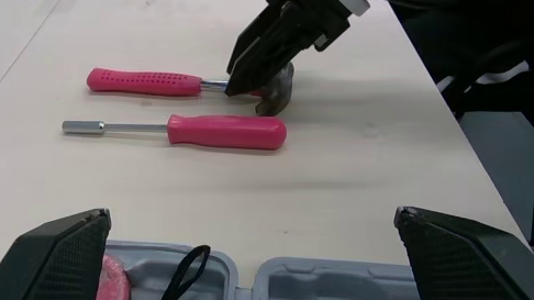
- Estimate the pink tool handle near (213, 131)'s real width, not how big it looks in the image. Use centimeters.
- 2.2 cm
- Work out how long the pink tool handle near (213, 131) is. Use centimeters.
- 8.4 cm
- Please determine how far apart the hammer near (103, 80) and the pink tool handle near (213, 131) are. Use centimeters.
- 12.2 cm
